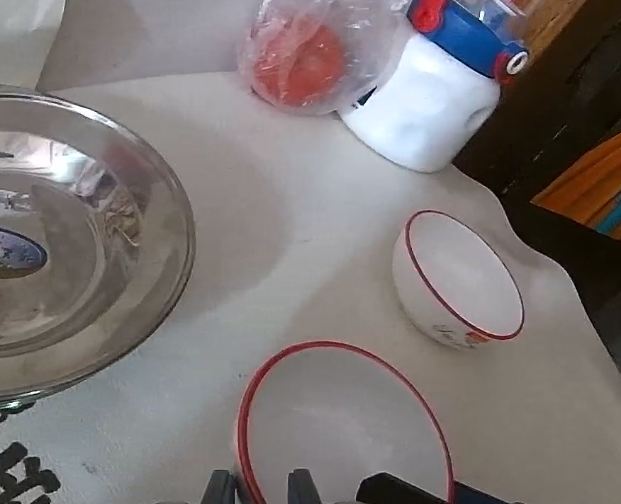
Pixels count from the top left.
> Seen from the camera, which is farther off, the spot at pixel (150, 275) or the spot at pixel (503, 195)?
spot at pixel (503, 195)
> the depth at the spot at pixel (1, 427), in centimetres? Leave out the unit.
15.2
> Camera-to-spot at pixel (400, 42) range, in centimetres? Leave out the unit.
36.4
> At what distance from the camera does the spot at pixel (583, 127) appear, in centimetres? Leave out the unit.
67.7
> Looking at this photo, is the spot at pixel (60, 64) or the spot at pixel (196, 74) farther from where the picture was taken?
spot at pixel (196, 74)
